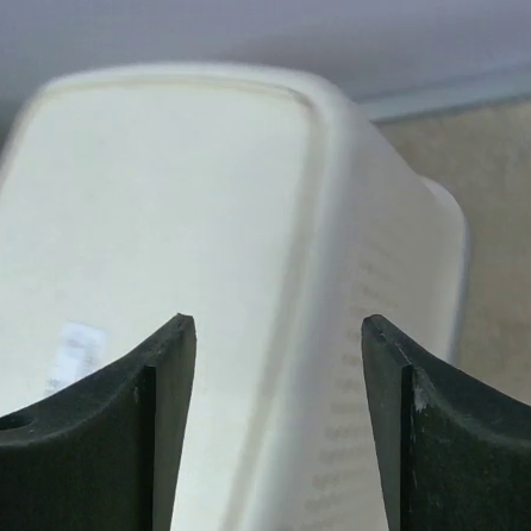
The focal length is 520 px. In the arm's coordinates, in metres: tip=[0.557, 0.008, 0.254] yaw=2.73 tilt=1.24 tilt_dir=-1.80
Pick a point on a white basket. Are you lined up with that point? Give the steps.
White basket: pixel (205, 194)
Spot straight below the gripper: (336, 345)
Offset right in the picture ≈ -0.058 m
Offset up in the picture ≈ 0.071 m
Picture right, in the arm's axes = (cos(yaw), sin(yaw)) = (cos(2.73), sin(2.73)) = (-0.916, 0.400)
Picture up, in the arm's axes = (-sin(yaw), cos(yaw)) = (-0.400, -0.916)
Move = offset right × picture right + offset up × picture up = -0.058 × (-0.916, 0.400) + 0.071 × (-0.400, -0.916) = (0.025, -0.088) m
New position = tip + move = (0.557, 0.008) + (0.025, -0.088) = (0.582, -0.080) m
Length of the move = √(0.025² + (-0.088)²) = 0.091 m
Lined up (within 0.02 m)? 0.091 ≥ 0.02, so no
